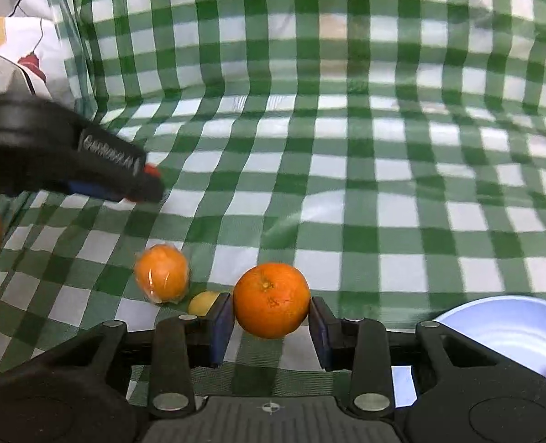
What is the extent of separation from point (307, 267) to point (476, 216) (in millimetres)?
143

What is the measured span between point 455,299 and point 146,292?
7.59 inches

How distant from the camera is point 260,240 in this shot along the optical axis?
223 mm

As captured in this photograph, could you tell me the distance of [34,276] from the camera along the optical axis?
0.209 m

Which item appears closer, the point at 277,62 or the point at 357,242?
the point at 357,242

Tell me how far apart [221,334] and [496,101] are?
1.256ft

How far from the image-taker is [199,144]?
1.006ft

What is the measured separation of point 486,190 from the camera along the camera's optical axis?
23.5 cm

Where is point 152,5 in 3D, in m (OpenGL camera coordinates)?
(-0.139, 0.249, -0.291)

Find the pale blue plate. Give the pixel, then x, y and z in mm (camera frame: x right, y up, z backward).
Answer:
[517,328], at (148, -65, -146)

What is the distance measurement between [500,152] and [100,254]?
14.82 inches

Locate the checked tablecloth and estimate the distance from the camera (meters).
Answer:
(366, 191), 0.247 meters

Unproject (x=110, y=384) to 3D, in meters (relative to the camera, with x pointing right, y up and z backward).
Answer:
(-0.041, -0.041, -0.067)

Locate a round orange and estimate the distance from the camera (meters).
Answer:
(271, 299), 0.127 meters

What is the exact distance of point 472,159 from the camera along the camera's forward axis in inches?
10.22

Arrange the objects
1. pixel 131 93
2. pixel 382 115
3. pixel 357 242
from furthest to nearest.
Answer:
pixel 131 93, pixel 382 115, pixel 357 242

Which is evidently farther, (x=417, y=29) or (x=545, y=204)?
(x=417, y=29)

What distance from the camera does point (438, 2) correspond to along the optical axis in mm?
246

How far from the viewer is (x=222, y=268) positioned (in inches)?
8.32

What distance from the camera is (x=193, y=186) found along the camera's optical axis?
26.6cm
